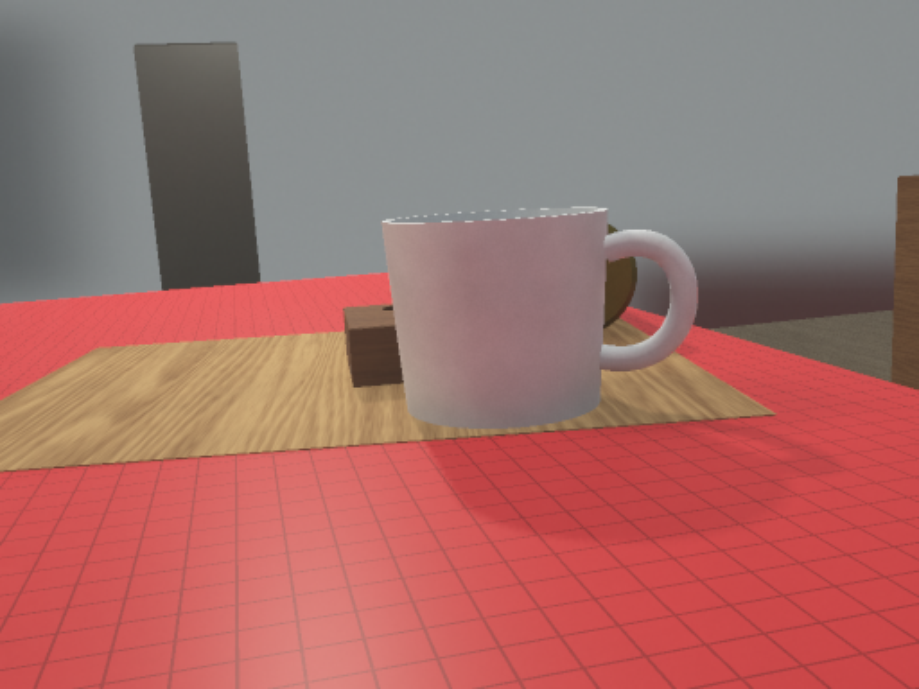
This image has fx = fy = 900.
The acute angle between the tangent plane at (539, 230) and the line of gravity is 3°.
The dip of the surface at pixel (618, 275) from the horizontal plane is 90°.
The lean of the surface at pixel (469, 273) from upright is 4°.
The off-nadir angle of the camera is 80°.
